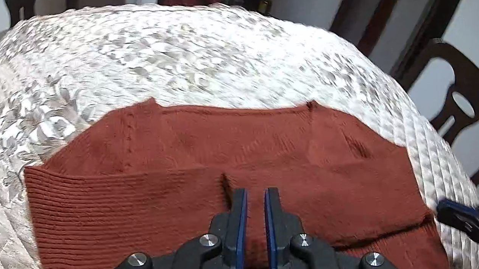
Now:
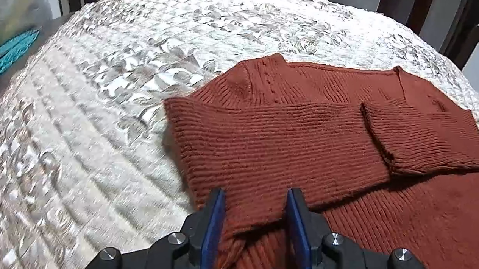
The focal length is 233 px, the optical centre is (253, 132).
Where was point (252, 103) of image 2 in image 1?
[101, 169]
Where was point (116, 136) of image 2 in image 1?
[1, 193]
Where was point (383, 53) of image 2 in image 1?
[303, 80]
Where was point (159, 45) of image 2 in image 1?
[54, 85]
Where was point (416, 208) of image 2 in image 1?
out of view
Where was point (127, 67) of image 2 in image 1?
[22, 112]
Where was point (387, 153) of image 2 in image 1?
hidden
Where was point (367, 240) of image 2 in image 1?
out of view
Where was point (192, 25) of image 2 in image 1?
[92, 56]
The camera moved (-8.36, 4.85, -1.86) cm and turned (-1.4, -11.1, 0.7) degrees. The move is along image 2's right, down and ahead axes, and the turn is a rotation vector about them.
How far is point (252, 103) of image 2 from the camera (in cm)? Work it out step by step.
In image 1: (101, 169)
Lens distortion: too large to triangulate
Depth by eye ≈ 18.7 cm
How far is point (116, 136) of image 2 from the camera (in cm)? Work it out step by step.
In image 1: (1, 193)
Lens distortion: too large to triangulate
Depth by eye ≈ 16.2 cm
